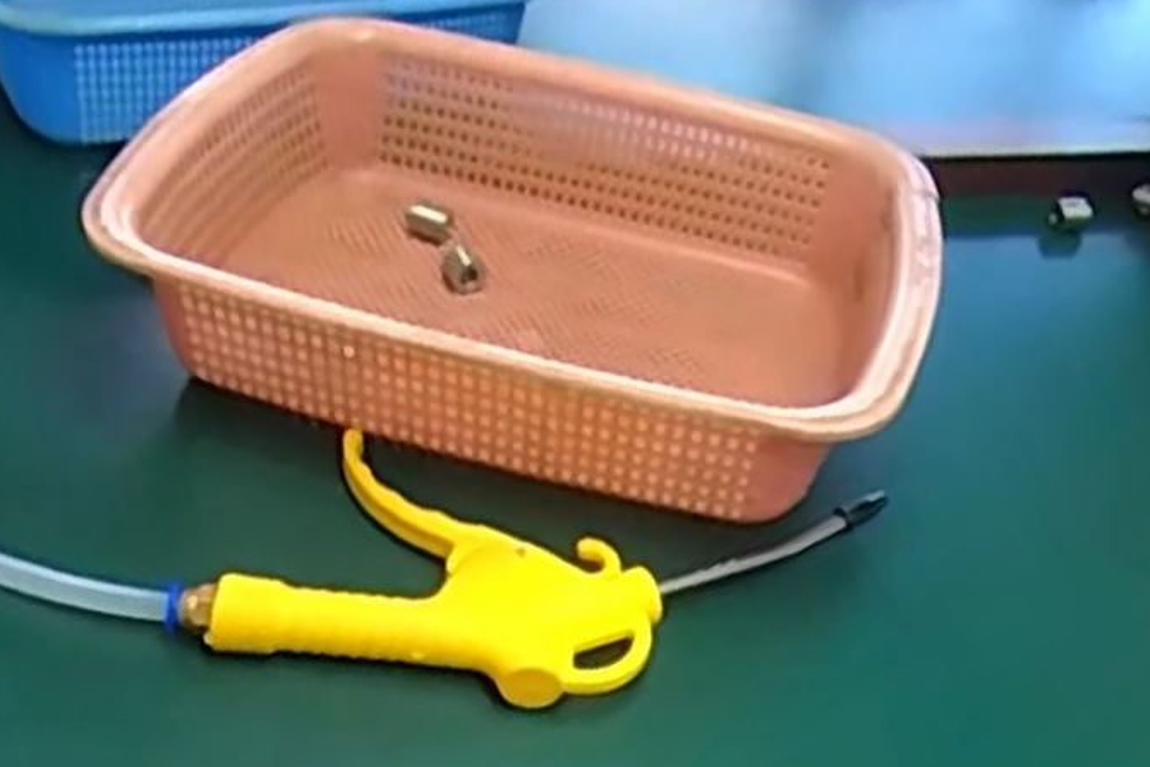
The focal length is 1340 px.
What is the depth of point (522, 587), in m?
0.43
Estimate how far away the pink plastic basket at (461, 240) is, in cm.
52.8
